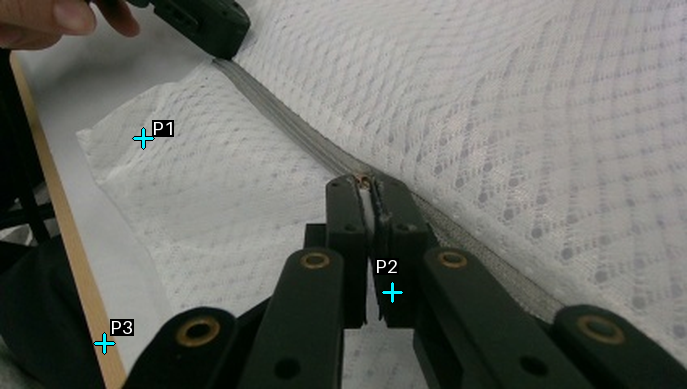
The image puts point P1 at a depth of 18.0 centimetres.
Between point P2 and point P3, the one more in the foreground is point P2.
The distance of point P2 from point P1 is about 16.2 centimetres.
